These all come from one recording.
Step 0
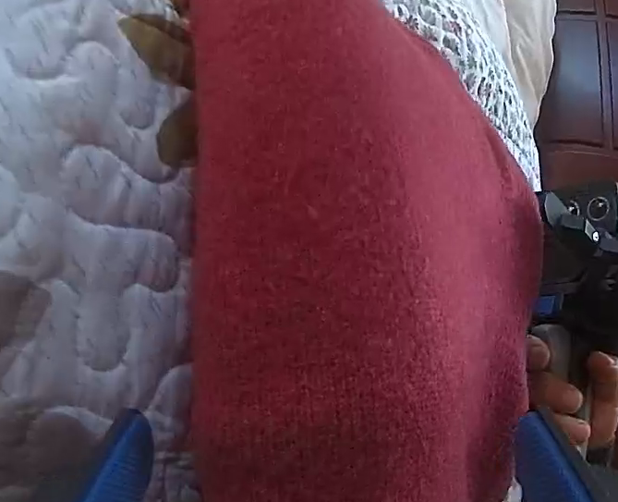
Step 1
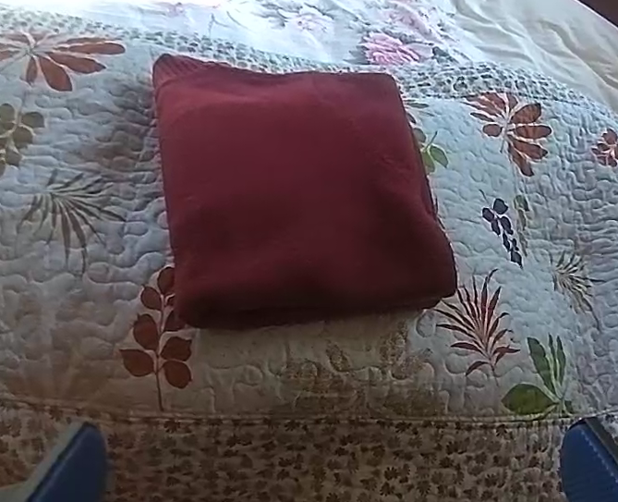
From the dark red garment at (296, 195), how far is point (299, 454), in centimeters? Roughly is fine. 23 centimeters
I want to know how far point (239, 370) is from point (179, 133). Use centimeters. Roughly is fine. 21 centimeters
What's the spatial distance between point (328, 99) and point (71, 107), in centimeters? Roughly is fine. 27 centimeters
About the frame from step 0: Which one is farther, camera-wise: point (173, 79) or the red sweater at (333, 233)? point (173, 79)
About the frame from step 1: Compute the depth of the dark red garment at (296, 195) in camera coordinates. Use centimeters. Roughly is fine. 46 centimeters
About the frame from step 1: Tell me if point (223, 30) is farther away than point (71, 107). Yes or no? yes
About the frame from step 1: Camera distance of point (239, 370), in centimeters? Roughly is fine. 44 centimeters
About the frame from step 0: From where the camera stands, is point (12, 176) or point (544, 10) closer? point (12, 176)
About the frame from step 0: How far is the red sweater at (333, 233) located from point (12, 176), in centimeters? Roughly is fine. 8 centimeters
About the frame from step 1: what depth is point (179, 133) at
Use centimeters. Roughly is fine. 48 centimeters
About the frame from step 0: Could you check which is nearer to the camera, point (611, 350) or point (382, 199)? point (382, 199)
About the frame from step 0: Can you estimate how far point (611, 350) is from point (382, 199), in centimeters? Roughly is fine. 32 centimeters
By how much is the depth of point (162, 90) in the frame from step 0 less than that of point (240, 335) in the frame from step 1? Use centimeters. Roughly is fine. 29 centimeters
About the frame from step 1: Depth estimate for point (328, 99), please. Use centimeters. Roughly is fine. 53 centimeters
